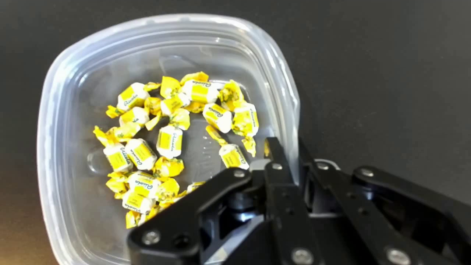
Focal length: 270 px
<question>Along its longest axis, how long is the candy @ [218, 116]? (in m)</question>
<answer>0.024 m.</answer>
